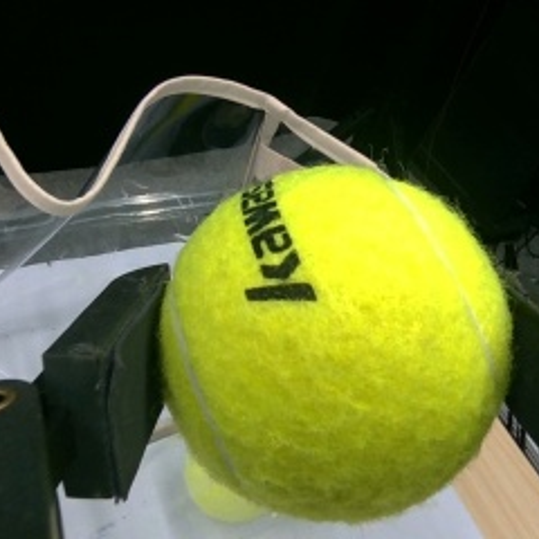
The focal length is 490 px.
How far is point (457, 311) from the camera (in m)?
0.073
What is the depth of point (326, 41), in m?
1.249
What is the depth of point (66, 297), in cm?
41.0
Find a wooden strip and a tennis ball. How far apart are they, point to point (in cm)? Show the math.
Wooden strip: pixel (513, 508), depth ≈ 40.4 cm
Tennis ball: pixel (335, 324), depth ≈ 6.9 cm
Offset in the image plane ≈ 26.5 cm
Depth offset = 40.4 − 6.9 = 33.5 cm
Total distance = √(offset in the image plane² + depth offset²) = √(26.5² + 33.5²) = 42.7 cm
